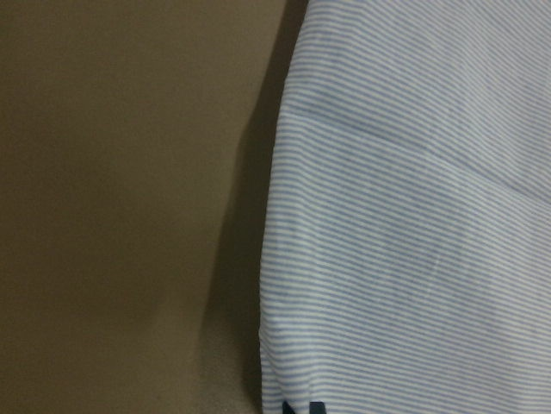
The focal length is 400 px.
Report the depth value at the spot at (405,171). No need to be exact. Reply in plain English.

Looks like 17 centimeters.

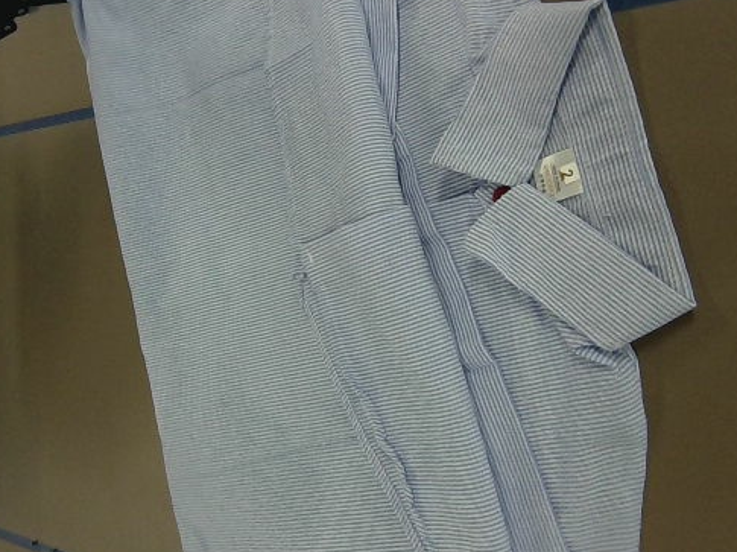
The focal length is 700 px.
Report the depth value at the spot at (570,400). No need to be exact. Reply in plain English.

Looks like 37 centimeters.

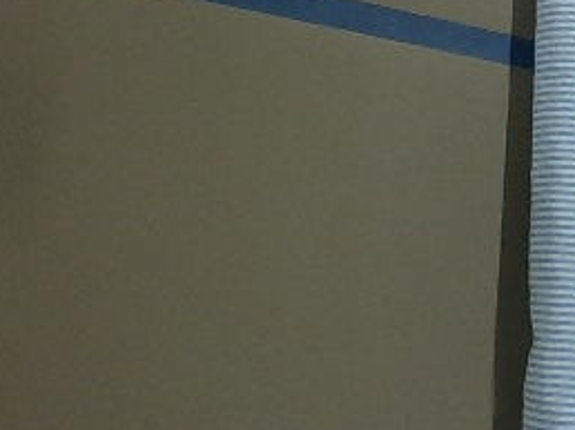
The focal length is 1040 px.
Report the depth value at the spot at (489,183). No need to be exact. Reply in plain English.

Looks like 32 centimeters.

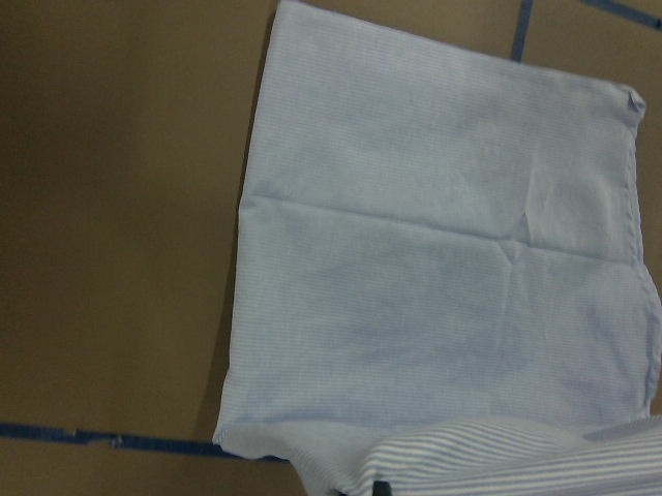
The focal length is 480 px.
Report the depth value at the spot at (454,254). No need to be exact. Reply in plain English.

Looks like 37 centimeters.

